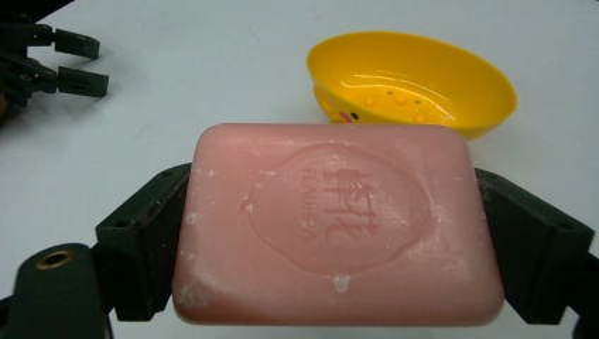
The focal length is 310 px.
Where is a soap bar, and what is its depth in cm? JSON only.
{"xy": [335, 236], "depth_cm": 7.2}
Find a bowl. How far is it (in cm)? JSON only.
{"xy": [393, 78], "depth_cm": 21.9}
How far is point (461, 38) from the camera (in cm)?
27.8
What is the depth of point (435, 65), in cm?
20.1
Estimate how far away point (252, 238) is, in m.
0.072
